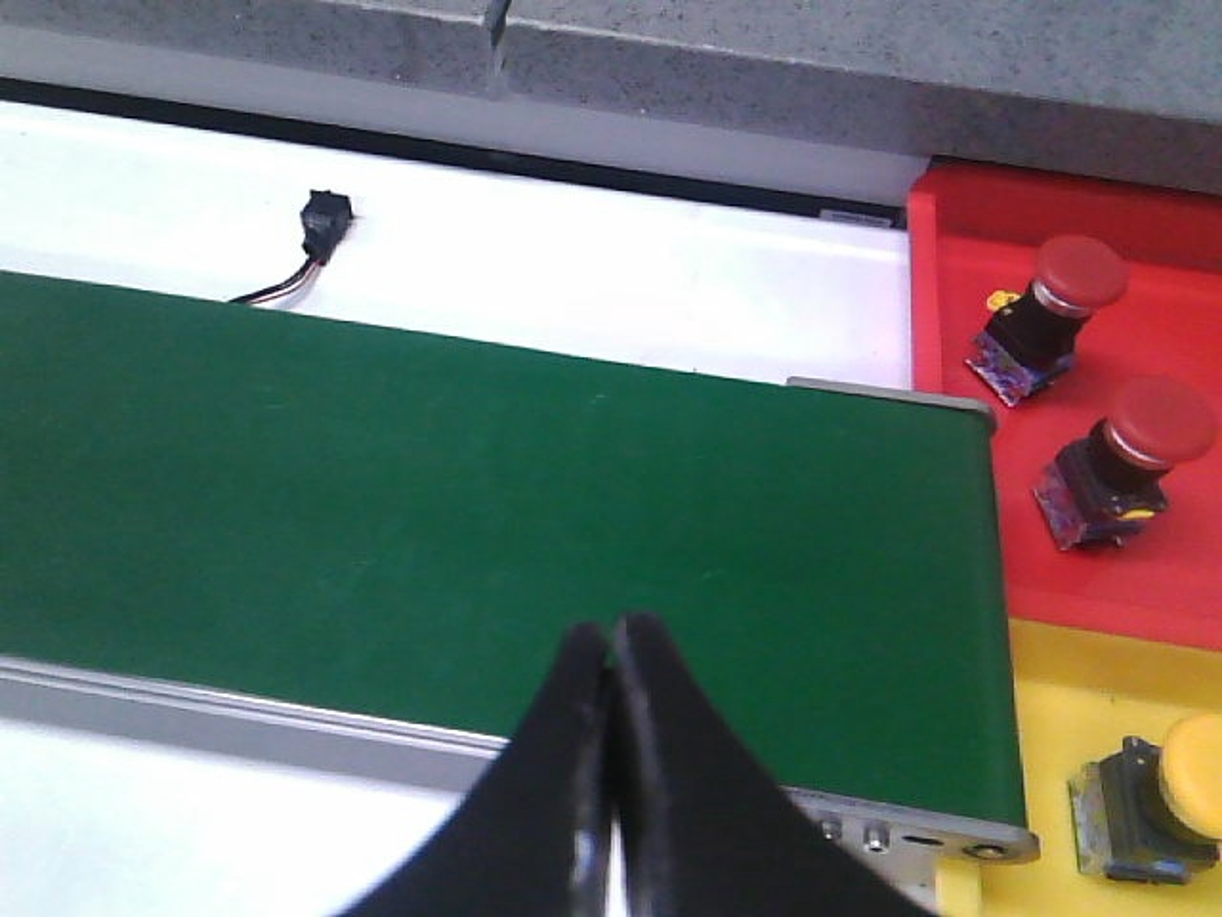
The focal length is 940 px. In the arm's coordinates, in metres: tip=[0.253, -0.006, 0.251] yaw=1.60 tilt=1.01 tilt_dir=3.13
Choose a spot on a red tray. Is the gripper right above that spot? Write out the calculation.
Red tray: at (965, 383)
Spot straight below the gripper: below the image
Error right in the image ≈ 0.175 m
Error up in the image ≈ 0.243 m
Image right, in the arm's axes = (cos(yaw), sin(yaw)) = (cos(1.60), sin(1.60)) = (-0.029, 1.000)
Image up, in the arm's axes = (-sin(yaw), cos(yaw)) = (-1.000, -0.029)
Move = error right · image right + error up · image up = 0.175 · (-0.029, 1.000) + 0.243 · (-1.000, -0.029) = (-0.248, 0.168) m
Target = tip + move = (0.253, -0.006) + (-0.248, 0.168) = (0.005, 0.162) m
Distance to move = √((-0.248)² + 0.168²) = 0.300 m
Lined up (within 0.02 m)? 0.300 ≥ 0.02, so no
